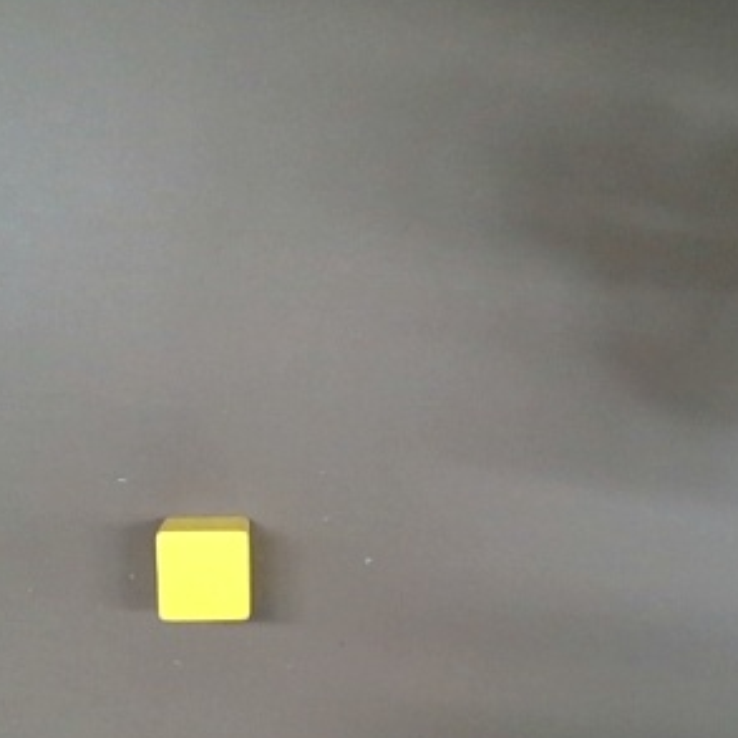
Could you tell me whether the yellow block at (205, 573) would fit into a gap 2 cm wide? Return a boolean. False
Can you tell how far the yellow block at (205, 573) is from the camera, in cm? 52.1
